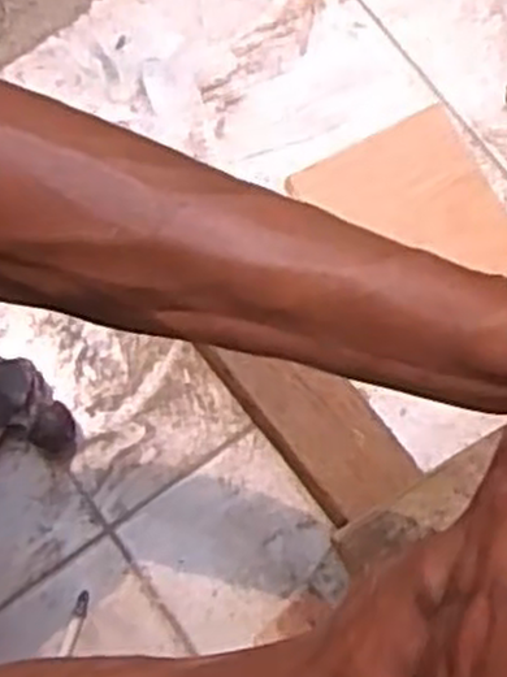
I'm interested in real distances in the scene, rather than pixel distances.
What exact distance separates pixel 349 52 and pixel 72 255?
1.766 feet

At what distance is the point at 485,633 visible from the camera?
24.4 cm

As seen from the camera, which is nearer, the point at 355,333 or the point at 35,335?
the point at 355,333

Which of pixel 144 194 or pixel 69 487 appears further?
pixel 69 487

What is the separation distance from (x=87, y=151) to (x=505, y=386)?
0.503 ft

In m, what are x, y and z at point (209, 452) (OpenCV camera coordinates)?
(-0.032, 0.082, 0.715)

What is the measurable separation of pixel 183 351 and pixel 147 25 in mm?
271

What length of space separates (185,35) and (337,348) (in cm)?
54.1

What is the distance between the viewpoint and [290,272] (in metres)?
0.321

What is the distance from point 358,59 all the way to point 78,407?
35.5cm

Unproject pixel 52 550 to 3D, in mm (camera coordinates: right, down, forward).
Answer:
(-142, 149, 692)

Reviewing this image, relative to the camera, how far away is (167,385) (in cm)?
72.6

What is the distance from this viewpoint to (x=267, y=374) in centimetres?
67.5

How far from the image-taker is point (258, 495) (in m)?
0.709

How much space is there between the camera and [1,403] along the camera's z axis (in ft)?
2.235

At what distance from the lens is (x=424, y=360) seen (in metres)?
0.322

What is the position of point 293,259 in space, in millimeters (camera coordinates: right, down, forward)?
(12, -25, 322)

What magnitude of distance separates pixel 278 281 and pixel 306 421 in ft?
1.179

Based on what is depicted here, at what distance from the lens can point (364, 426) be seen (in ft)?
2.209

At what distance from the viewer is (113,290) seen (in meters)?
0.339
